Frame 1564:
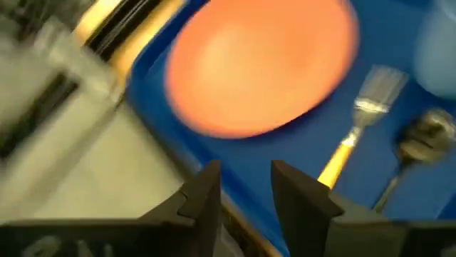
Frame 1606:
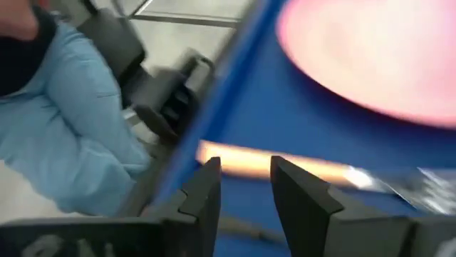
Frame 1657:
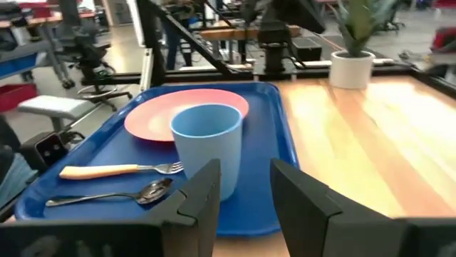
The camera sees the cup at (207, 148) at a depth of 0.233 meters.
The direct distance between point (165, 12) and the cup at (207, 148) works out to 0.620 meters.
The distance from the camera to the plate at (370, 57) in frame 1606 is 0.230 meters.
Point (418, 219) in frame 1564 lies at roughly 0.197 meters from the camera.
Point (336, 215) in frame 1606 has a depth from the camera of 0.058 meters.
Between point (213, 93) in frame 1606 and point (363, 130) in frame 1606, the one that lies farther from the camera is point (213, 93) in frame 1606.
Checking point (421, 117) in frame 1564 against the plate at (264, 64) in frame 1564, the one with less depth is point (421, 117) in frame 1564.
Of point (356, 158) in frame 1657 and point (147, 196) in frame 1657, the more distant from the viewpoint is point (356, 158) in frame 1657.
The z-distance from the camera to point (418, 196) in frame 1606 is 0.152 meters.
